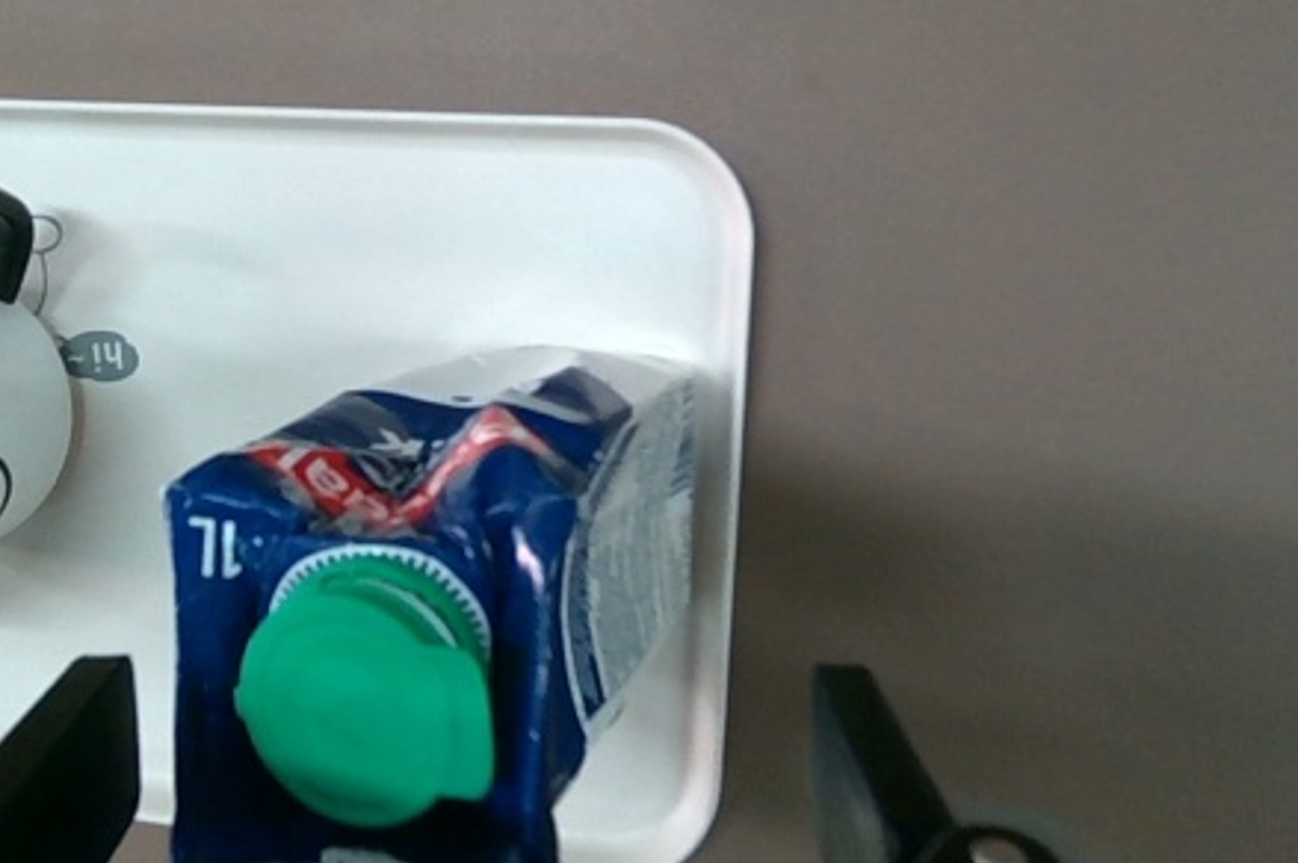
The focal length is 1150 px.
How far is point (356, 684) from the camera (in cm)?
14.1
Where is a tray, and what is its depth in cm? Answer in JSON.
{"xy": [240, 264], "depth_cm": 35.2}
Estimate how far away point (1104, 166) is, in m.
0.31
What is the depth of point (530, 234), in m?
0.34
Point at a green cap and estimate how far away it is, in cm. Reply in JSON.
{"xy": [365, 707], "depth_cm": 14.1}
